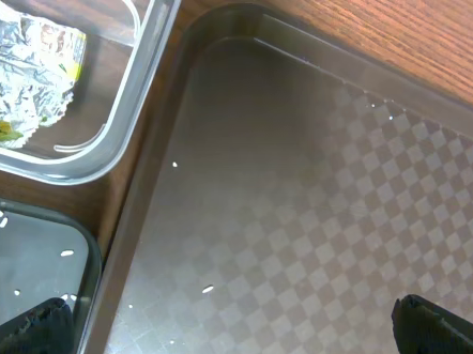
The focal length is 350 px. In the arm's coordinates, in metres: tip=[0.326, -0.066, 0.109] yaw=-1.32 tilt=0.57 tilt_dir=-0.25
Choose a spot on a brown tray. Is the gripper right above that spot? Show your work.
Brown tray: pixel (336, 194)
Where the gripper would land: (170, 256)
Offset right in the image ≈ 0.111 m
Offset up in the image ≈ 0.039 m
Image right, in the arm's axes = (cos(yaw), sin(yaw)) = (cos(-1.32), sin(-1.32)) = (0.248, -0.969)
Image up, in the arm's axes = (-sin(yaw), cos(yaw)) = (0.969, 0.248)
Move = offset right * image right + offset up * image up = 0.111 * (0.248, -0.969) + 0.039 * (0.969, 0.248) = (0.065, -0.098) m
Goal = tip + move = (0.326, -0.066) + (0.065, -0.098) = (0.391, -0.164) m
Distance to move = sqrt(0.065^2 + (-0.098)^2) = 0.118 m
Lined up (within 0.02 m)? 0.118 >= 0.02, so no
